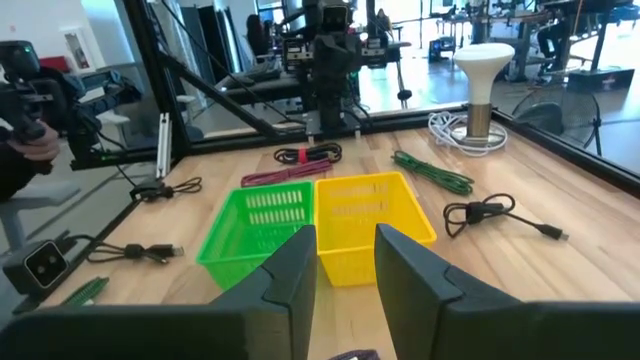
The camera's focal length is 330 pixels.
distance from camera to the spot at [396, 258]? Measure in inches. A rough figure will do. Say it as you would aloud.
three inches
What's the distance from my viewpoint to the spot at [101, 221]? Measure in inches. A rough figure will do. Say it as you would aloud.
twenty-one inches
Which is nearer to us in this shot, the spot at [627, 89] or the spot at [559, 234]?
the spot at [559, 234]
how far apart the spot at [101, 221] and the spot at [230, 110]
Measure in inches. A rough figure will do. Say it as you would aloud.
thirteen inches
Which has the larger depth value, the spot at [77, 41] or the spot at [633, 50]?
the spot at [77, 41]
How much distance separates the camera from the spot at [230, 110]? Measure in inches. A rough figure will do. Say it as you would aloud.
twenty-eight inches
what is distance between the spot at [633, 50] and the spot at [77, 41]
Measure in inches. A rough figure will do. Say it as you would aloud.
two hundred ninety-six inches
